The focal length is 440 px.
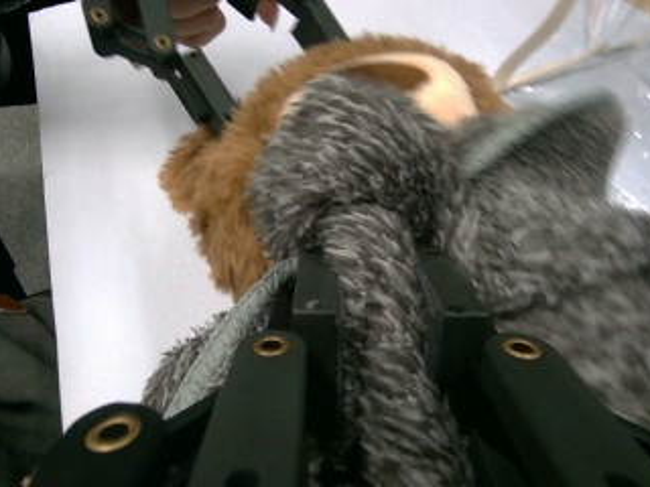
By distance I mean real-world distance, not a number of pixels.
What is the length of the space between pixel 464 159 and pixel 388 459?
0.248ft

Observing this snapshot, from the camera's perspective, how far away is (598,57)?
1.132 feet

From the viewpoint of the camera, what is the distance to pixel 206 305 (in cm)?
21.9

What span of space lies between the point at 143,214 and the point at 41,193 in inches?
47.25

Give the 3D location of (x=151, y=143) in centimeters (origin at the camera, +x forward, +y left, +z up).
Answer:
(29.3, 11.6, 6.7)

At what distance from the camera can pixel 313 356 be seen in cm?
7.4

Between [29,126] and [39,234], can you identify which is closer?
[39,234]

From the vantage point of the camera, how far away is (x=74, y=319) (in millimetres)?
216

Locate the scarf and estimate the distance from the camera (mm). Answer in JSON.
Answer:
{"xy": [384, 305], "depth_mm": 82}

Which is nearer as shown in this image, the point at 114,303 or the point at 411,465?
the point at 411,465

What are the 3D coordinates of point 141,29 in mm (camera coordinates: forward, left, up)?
(165, 69, 81)

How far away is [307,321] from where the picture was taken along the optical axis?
2.88 inches

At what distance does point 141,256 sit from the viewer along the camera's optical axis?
23.7 cm

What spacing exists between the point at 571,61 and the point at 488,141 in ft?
0.94

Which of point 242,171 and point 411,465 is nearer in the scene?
point 411,465

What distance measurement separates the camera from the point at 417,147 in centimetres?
9.7

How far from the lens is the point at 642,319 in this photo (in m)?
0.09

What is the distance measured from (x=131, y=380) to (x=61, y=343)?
0.04 meters
